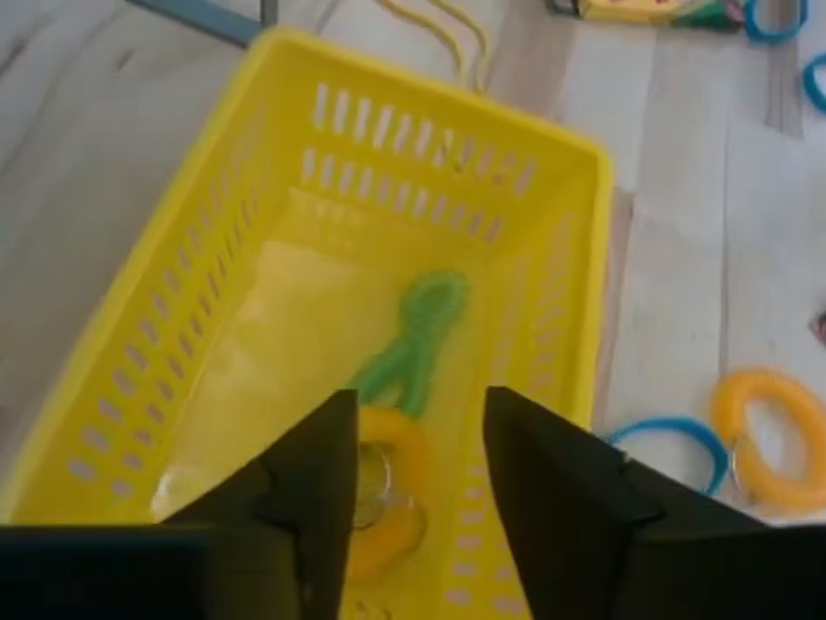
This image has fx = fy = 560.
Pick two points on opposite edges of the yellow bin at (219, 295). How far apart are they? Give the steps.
True span ≈ 11.5 cm
Opposite edges: (123, 268), (590, 417)
Span in the image = sqrt((590 - 123)^2 + (417 - 268)^2) = 490 px
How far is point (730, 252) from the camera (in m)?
0.24
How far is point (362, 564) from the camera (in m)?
0.16
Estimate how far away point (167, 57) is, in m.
0.23
